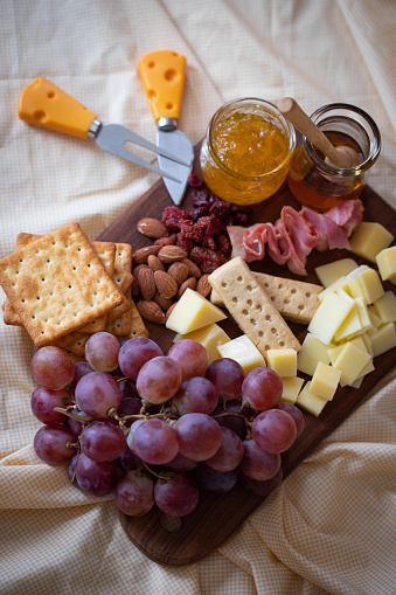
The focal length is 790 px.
- In this picture, how far from the camera is the rectangular cracker at <286, 297>, in centimeters?
- Roughly 45.0 cm.
- In this picture, how far from the camera is the spot at <64, 246>, in centimeters?
- Roughly 43.7 cm.
- In this picture, how far from the camera is the spot at <1, 488>, in centimeters?
- Roughly 41.6 cm.
- In this picture, how far from the camera is the spot at <393, 236>, in centimeters?
- Roughly 47.4 cm.
- In this picture, how far from the camera is the spot at <147, 41>, in centimeters?
- Roughly 49.4 cm.
